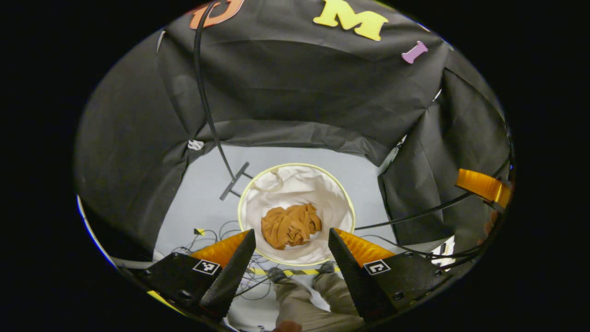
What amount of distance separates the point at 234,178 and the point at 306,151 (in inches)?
21.83

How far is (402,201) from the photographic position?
28.66 inches

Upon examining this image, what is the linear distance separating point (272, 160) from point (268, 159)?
3.1 centimetres

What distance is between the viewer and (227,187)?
860 millimetres

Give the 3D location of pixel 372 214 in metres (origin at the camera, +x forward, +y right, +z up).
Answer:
(0.867, 0.536, -0.355)

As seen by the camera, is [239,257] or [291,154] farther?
[291,154]

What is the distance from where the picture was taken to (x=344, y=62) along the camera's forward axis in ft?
1.505

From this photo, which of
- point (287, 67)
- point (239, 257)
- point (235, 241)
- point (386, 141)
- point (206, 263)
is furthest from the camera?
point (386, 141)

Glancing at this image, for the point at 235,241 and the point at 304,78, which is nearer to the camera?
the point at 235,241

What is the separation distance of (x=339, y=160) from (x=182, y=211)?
118.6cm

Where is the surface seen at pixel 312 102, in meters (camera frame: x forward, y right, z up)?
(0.716, 0.096, 0.404)

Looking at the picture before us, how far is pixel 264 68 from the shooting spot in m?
0.503

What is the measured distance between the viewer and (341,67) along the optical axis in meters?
0.492

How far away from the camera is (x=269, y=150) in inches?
41.79

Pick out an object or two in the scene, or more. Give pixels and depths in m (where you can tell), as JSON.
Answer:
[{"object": "hamper", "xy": [343, 202]}, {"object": "clothes", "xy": [290, 226]}, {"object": "floor", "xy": [207, 194], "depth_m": 0.822}]

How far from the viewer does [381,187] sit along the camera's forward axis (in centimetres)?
95.5

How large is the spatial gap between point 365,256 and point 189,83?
36.23 inches

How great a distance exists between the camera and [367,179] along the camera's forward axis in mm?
998
